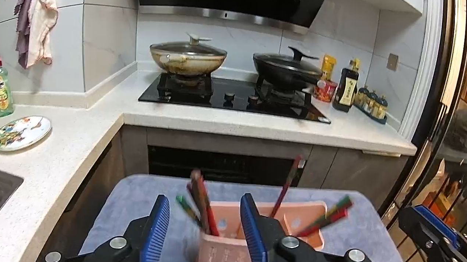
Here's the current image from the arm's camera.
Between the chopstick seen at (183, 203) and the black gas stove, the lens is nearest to the chopstick.
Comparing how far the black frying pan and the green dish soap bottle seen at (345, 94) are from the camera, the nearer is the black frying pan.
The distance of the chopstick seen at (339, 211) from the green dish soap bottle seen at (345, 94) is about 976 mm.
